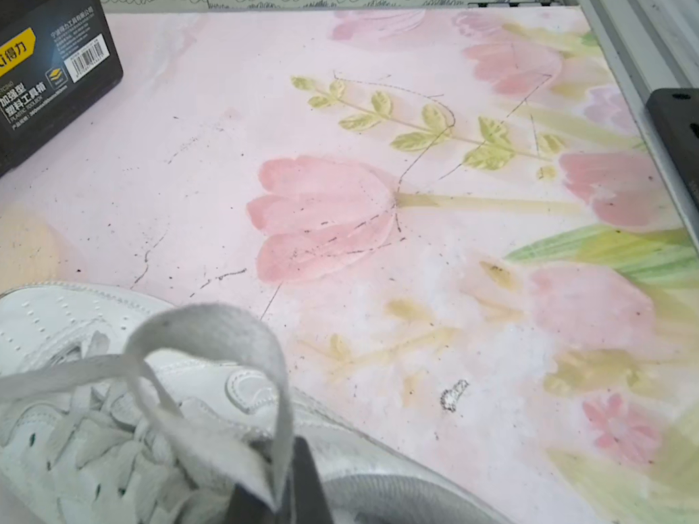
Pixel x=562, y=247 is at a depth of 288 mm.
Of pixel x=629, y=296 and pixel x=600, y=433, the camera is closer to pixel x=600, y=433.
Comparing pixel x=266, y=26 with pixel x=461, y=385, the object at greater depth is pixel x=266, y=26.
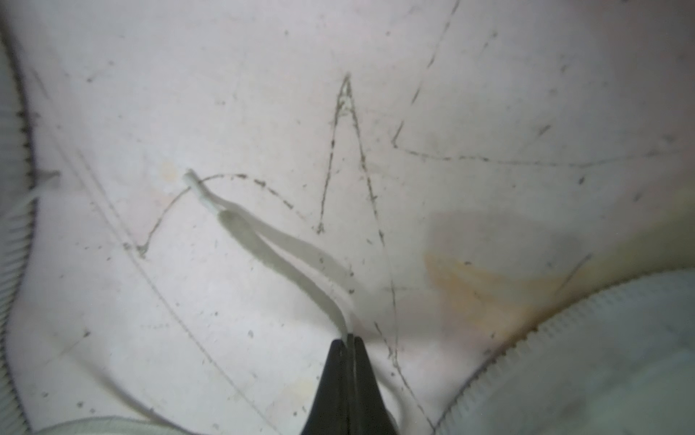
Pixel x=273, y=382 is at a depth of 110 mm.
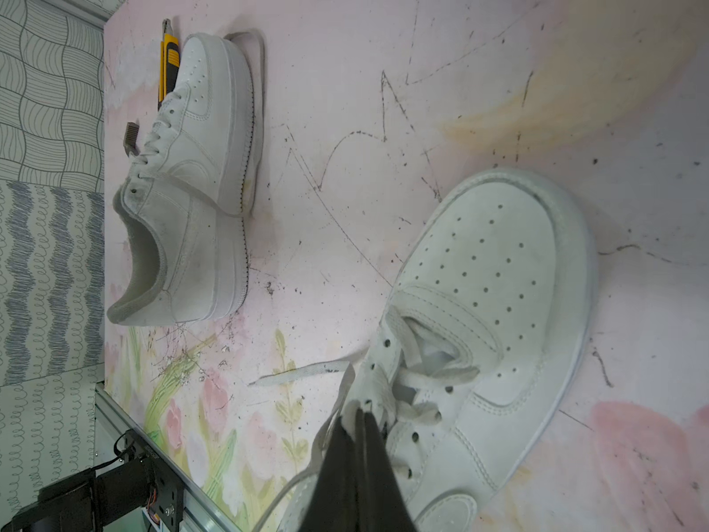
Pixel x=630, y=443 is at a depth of 151 mm.
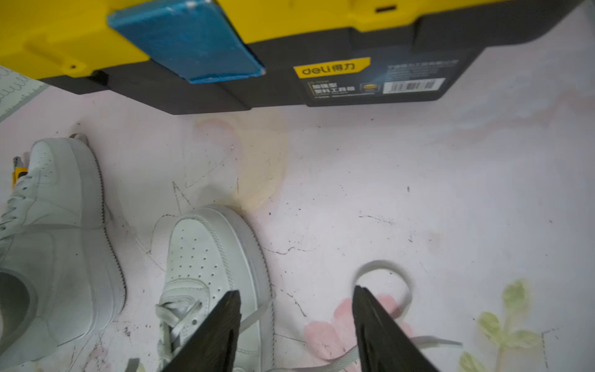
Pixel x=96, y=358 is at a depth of 314 mm.
